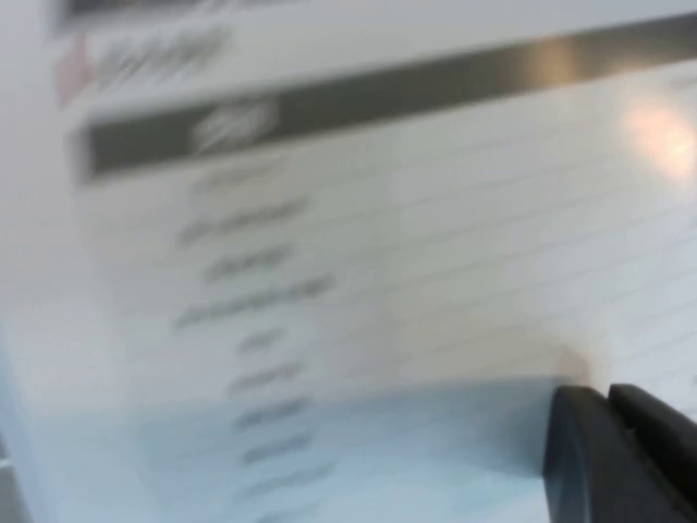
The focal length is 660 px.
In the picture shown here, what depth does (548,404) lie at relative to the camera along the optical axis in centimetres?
11.7

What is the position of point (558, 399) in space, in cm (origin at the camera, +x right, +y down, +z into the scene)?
(3.5, 2.1, 10.9)

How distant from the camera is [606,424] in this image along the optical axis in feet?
0.310

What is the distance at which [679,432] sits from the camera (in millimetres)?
92

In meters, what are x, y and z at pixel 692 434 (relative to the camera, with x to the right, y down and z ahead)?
(0.048, 0.023, 0.092)

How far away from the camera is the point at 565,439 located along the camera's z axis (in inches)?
3.98

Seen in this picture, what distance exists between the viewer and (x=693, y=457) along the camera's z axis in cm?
8.6

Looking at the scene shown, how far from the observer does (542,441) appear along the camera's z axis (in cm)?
11.8

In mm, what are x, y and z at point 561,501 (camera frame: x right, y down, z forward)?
(34, 36, 104)

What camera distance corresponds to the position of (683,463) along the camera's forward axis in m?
0.087

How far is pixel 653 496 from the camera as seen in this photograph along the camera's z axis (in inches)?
3.02

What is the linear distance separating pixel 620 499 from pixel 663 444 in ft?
0.064

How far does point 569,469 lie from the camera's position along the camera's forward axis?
0.323 ft
